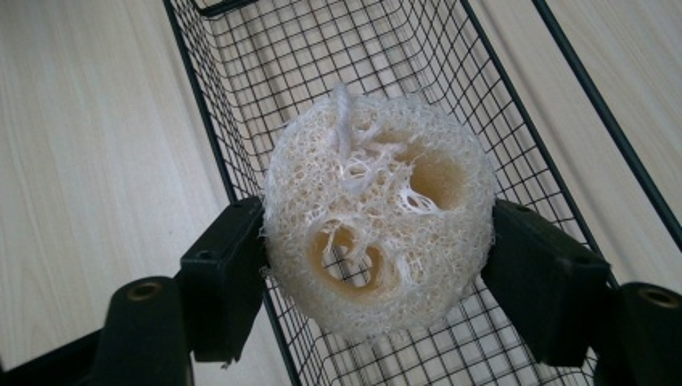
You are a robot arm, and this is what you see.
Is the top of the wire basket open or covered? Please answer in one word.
Open

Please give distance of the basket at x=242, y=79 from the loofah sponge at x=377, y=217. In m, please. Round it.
0.23

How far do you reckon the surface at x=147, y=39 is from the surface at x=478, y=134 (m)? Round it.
0.26

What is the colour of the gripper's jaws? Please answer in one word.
Black

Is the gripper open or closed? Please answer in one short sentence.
The gripper is open, with its jaws apart on either side of the loofah.

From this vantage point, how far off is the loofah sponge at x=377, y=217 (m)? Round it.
0.07

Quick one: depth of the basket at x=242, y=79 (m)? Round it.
0.26

